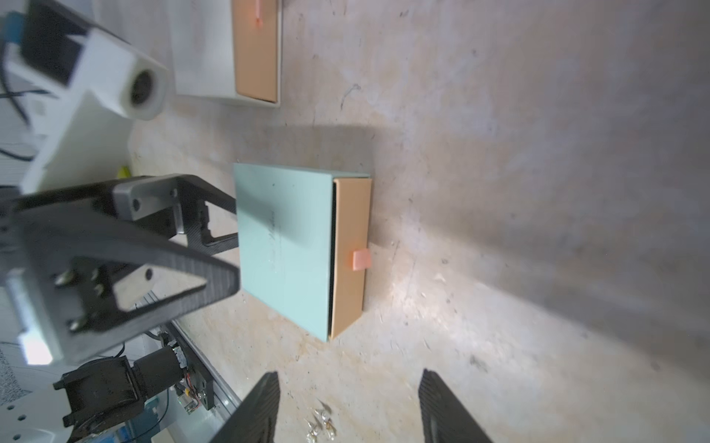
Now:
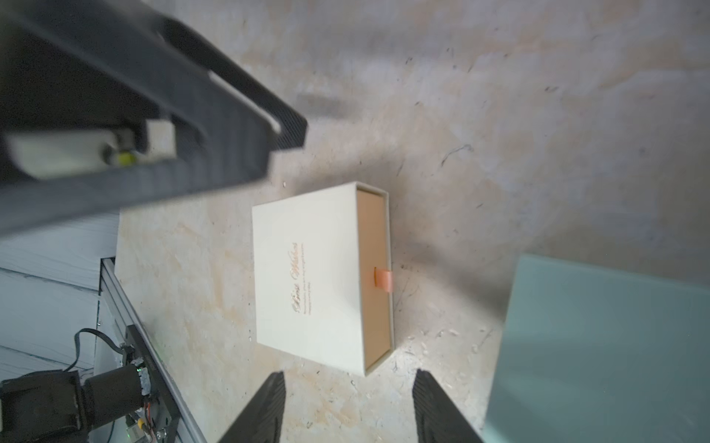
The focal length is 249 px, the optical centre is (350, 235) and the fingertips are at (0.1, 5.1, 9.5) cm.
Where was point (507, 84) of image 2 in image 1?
[373, 18]
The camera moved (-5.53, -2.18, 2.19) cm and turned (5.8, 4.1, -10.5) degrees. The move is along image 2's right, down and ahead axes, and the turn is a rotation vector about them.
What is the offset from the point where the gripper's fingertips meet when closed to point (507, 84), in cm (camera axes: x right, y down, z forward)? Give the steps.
Same point in image 1: (373, 18)
Lens distortion: small
Corrected for the turn = (373, 18) rotated by (-5.8, -4.1, 10.5) degrees = (388, 66)
Disparity in x = 388 - 507 = -119 px
Pixels from centre = 388 - 350 = 38 px
Depth = (focal length · move right - pixels from centre · move ahead) / disparity = (249 · (-5.53) - 38 · 2.19) / (-119) = (-1376.97 - 83.22) / (-119) = -1460.19 / (-119) = 12.3 cm
Right of the camera ≈ 7.7 cm
Down from the camera ≈ -7.0 cm
From the fingertips = (right, down, depth) - fingertips = (7.7, -7.0, 12.3) - (0.1, 5.1, 9.5) = (7.6, -12.1, 2.8) cm
If I closed now, would that point be between the fingertips? no
